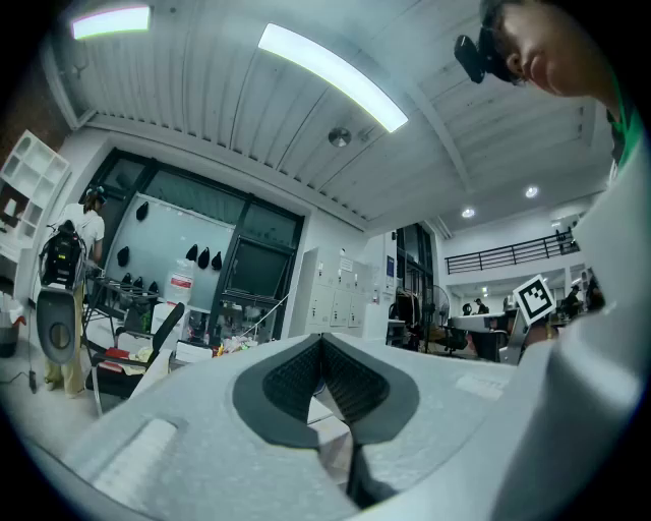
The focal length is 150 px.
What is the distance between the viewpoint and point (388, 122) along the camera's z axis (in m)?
0.939

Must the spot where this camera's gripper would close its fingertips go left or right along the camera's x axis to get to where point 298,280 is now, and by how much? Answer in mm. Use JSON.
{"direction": "left", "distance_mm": 322}

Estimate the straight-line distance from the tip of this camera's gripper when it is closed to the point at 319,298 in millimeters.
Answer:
1673

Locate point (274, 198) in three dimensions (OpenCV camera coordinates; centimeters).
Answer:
(-74.0, -93.0, 226.5)

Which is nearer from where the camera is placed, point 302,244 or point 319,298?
point 319,298

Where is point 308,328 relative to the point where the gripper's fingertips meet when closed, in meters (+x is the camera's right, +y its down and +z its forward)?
(-0.148, 0.710, 1.484)

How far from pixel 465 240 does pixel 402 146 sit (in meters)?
6.186

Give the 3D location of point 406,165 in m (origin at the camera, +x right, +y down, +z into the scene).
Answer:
(1.084, -1.191, 1.651)

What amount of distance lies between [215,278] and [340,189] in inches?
88.70

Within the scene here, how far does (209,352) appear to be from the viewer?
0.550 m

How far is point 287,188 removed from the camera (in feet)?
7.132

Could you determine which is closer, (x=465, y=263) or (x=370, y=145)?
(x=370, y=145)

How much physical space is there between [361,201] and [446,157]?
1447mm

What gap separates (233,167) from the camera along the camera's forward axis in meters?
1.772

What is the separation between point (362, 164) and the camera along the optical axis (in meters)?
1.798

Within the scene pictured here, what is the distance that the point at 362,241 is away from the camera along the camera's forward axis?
2982 millimetres

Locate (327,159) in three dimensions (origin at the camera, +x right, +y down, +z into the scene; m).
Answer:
(0.071, -1.295, 1.809)

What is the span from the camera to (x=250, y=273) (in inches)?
86.70

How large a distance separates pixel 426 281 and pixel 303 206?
16.999 ft

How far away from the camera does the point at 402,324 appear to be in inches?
106.18

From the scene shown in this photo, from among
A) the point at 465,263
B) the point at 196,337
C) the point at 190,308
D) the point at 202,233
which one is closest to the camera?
the point at 196,337

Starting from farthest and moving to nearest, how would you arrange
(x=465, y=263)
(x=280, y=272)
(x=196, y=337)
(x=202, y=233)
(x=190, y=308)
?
1. (x=465, y=263)
2. (x=280, y=272)
3. (x=202, y=233)
4. (x=190, y=308)
5. (x=196, y=337)

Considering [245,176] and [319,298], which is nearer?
[319,298]

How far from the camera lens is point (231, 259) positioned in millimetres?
1893

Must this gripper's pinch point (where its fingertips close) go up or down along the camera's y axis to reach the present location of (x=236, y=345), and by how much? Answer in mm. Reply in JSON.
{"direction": "down", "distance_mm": 400}

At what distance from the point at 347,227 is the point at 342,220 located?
0.166 m

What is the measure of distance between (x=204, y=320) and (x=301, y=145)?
2.598 meters
